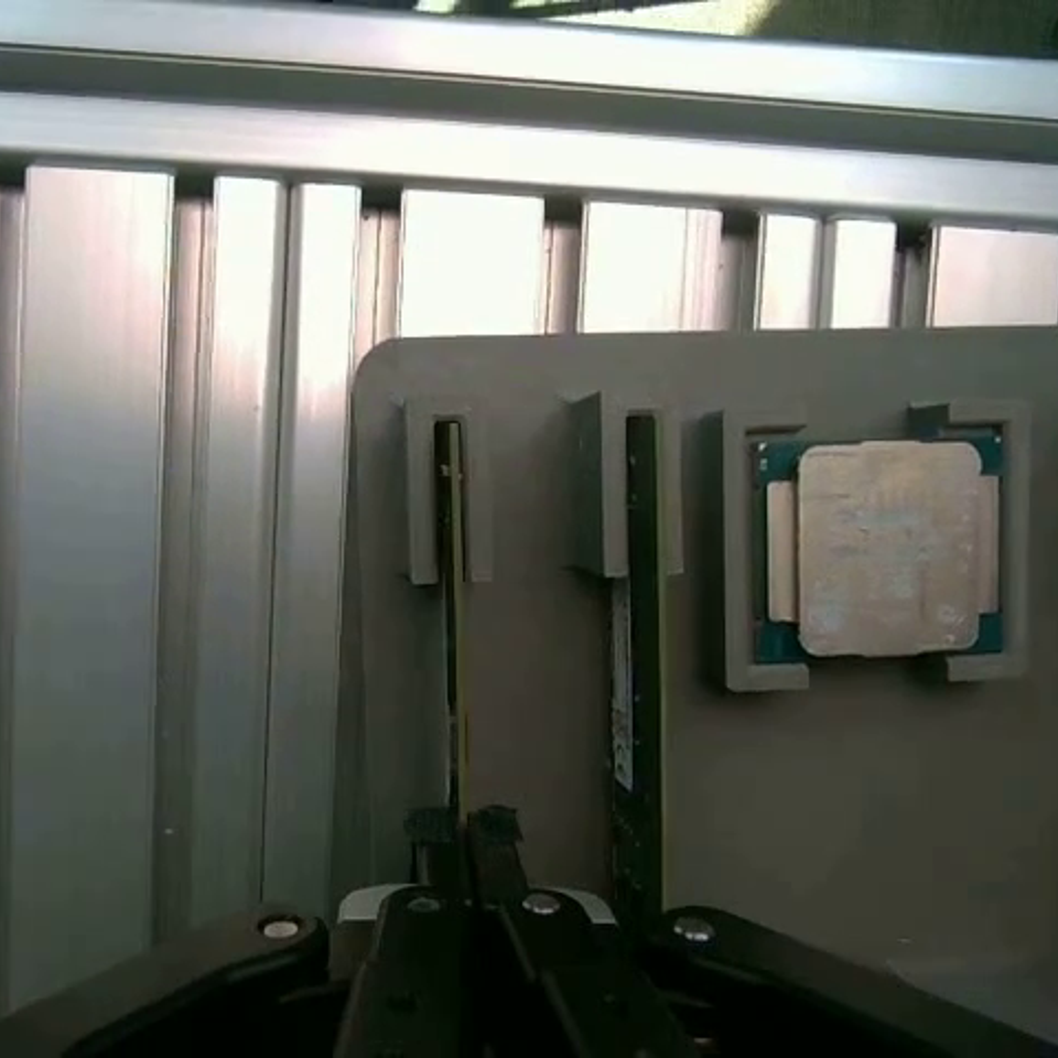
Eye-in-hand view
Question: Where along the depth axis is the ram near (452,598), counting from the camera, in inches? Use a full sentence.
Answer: The camera is separated from the ram near (452,598) by 6.3 inches.

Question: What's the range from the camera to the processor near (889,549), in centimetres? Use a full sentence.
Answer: The distance between the lens and the processor near (889,549) is 17.5 centimetres.

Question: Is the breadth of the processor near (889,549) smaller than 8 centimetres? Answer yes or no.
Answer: Yes

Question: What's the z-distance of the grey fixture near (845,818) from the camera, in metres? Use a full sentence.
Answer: The z-distance from the camera to the grey fixture near (845,818) is 0.191 metres.

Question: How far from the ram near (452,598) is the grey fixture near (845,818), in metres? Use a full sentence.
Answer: The vector from the grey fixture near (845,818) to the ram near (452,598) has a length of 0.107 metres.

